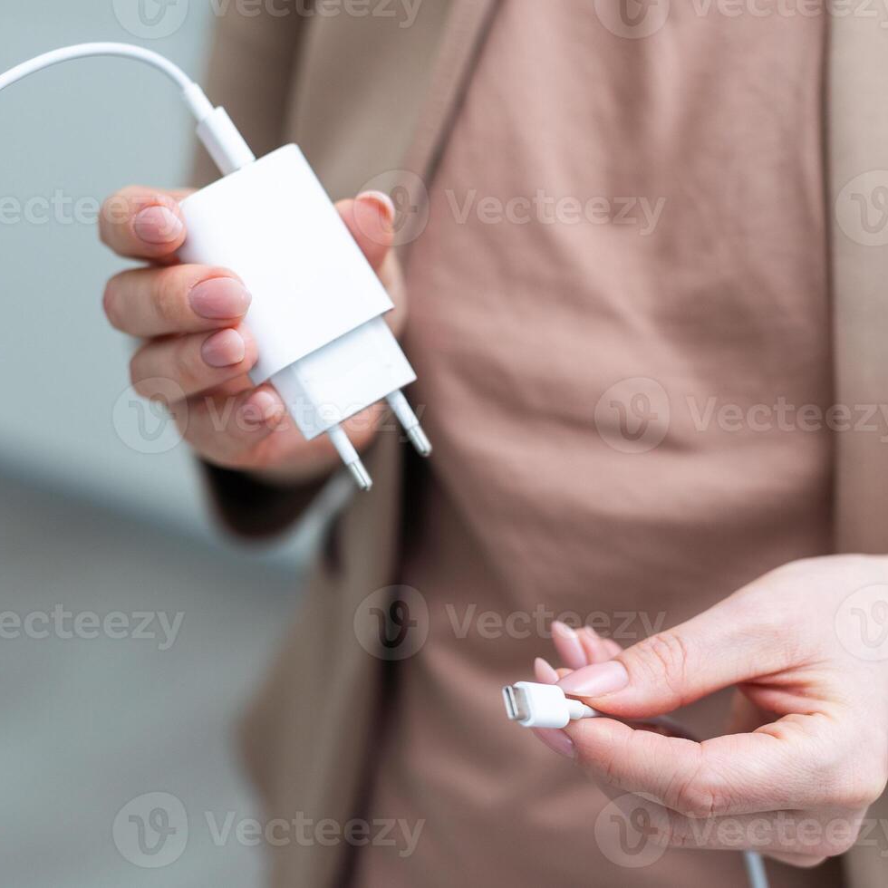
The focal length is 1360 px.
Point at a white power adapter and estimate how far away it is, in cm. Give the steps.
Pixel: (304, 297)
Opposite edges: (213, 150), (371, 484)
Apparent size = sqrt((371 - 213)**2 + (484 - 150)**2) = 369 px
Physical size ~ 8.6 cm
Depth = focal length * physical size / apparent size = 1360 * 8.6 / 369 = 31.7 cm
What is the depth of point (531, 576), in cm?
37.7
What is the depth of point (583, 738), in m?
0.286
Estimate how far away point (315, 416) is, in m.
0.319
